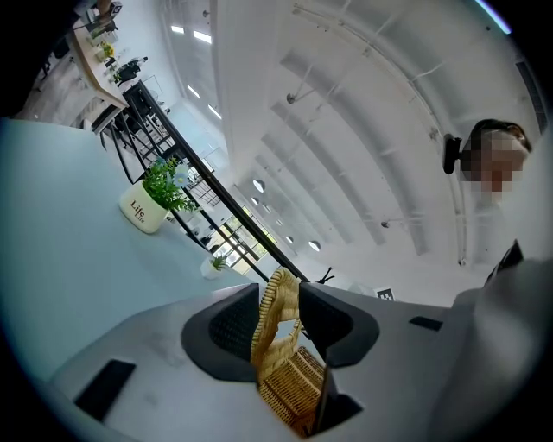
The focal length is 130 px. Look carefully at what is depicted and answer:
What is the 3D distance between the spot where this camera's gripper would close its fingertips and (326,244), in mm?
6913

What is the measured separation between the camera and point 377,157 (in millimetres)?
2087

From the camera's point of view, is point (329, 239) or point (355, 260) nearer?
point (355, 260)

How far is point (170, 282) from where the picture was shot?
0.21 m

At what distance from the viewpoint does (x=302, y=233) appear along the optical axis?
7.28 m

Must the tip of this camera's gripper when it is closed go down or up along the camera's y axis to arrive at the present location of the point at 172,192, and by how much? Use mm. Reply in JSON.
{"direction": "up", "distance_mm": 115}

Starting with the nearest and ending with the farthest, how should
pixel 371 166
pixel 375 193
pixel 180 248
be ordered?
pixel 180 248 < pixel 371 166 < pixel 375 193

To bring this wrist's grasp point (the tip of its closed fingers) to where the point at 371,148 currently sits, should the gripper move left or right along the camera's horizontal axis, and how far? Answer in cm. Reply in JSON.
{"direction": "right", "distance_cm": 179.1}

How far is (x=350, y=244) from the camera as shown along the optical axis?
514.3 centimetres

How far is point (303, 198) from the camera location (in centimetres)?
538.3

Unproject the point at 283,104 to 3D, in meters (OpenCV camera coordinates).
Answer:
(0.126, -3.107, 2.827)

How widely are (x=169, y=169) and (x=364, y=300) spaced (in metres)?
0.38

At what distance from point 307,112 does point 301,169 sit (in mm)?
1928

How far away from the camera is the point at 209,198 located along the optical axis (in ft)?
20.28

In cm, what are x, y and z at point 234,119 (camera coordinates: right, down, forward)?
(-116.9, -262.8, 283.6)

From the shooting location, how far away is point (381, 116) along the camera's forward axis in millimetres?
1544

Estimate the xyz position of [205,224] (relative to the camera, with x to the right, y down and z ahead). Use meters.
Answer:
(-4.209, 0.318, 6.849)

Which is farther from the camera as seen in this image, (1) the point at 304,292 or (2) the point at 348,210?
(2) the point at 348,210

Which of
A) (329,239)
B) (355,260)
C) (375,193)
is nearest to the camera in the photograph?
(375,193)

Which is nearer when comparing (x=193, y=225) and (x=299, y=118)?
(x=299, y=118)

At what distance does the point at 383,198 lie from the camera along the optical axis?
2.77 metres

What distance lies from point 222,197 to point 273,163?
4.75m

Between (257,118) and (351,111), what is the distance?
2.69 metres

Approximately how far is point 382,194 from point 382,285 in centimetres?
251.3

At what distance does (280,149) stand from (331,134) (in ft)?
6.88

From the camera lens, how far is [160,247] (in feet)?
0.82

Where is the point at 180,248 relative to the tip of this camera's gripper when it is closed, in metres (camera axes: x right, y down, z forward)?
(-0.307, 0.034, 0.224)
